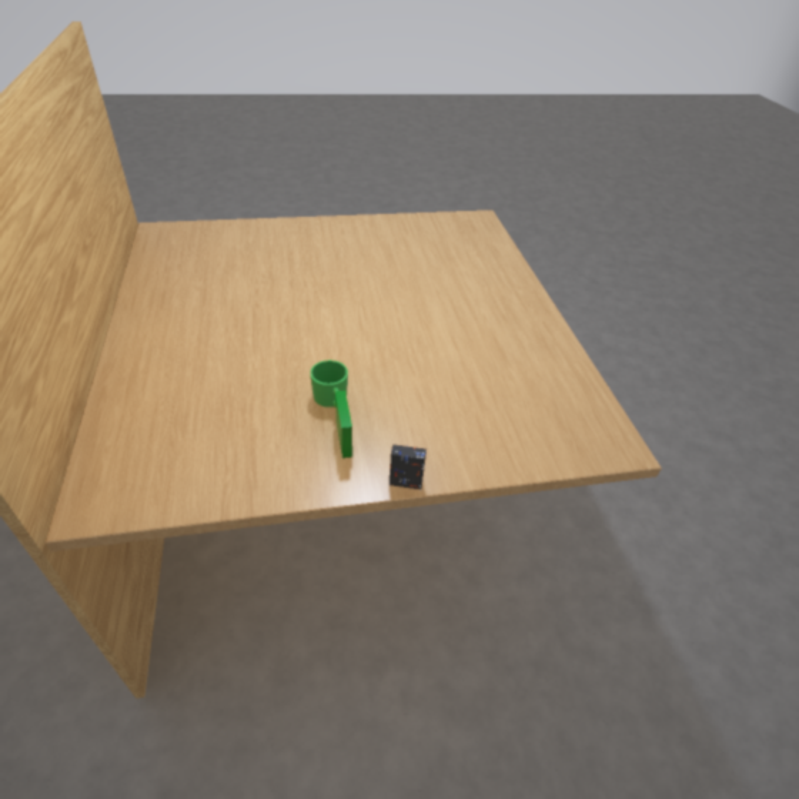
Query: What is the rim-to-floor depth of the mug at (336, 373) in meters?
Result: about 0.060 meters
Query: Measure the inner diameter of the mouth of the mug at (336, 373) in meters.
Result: about 0.069 meters
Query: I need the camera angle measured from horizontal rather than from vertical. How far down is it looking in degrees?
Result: about 44°
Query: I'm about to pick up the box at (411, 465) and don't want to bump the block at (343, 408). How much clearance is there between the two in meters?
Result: about 0.083 meters
